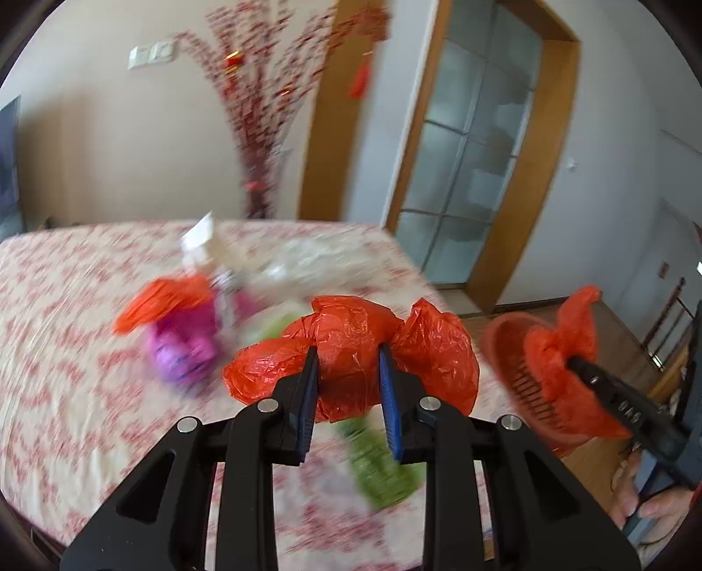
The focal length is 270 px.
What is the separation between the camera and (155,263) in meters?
0.350

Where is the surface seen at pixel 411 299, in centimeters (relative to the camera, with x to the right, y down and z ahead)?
(9.4, 2.1, 40.9)

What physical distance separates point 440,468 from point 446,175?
5.120 ft

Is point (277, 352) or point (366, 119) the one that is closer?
point (277, 352)

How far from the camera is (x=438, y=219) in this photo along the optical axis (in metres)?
1.534

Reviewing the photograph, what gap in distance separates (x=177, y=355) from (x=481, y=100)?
1.670 meters

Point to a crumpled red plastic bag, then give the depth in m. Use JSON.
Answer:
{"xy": [351, 347], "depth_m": 0.114}

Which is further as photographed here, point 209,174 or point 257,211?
point 209,174

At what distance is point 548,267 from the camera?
1705 mm

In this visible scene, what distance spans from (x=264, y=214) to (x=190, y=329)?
0.463 meters

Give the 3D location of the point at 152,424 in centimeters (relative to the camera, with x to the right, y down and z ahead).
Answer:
(-17.6, 12.3, 16.9)

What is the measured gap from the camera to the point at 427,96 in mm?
795

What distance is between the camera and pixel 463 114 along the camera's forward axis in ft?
3.766

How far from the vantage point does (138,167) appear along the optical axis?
2.188 feet

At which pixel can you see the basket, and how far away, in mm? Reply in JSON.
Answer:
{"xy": [505, 338], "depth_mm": 453}

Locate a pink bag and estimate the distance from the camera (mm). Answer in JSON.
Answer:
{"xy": [184, 347], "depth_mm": 202}

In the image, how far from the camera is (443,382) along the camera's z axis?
114mm

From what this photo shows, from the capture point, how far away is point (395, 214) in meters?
1.070

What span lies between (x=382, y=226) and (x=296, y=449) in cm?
109.0

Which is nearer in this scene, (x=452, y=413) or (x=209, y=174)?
(x=452, y=413)
